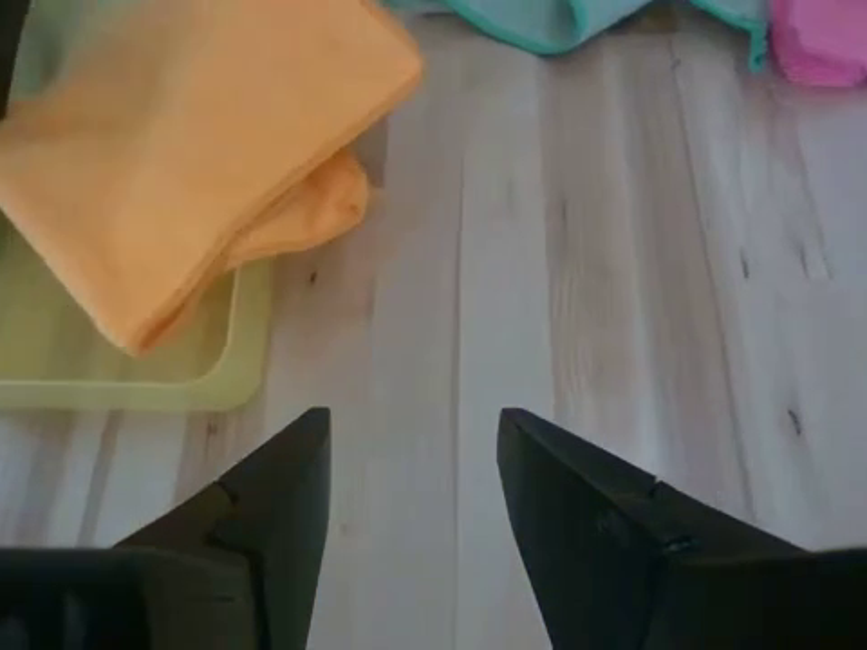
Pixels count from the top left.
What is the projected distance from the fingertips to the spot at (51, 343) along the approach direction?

About 19.9 cm along the axis.

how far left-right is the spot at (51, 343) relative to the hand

Just about 18.0 cm to the left.

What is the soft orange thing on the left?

It looks like a folded orange cloth.

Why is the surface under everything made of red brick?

It isn't brick; it has a pale wood-plank look.

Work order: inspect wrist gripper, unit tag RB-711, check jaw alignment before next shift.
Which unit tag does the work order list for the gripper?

RB-711

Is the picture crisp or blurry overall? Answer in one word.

Blurry

